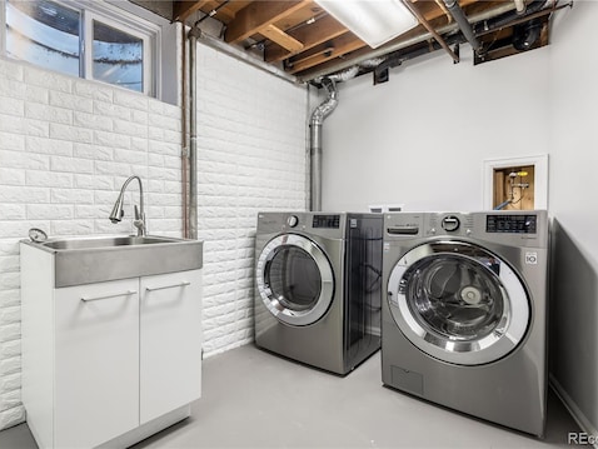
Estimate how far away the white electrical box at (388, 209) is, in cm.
309.5
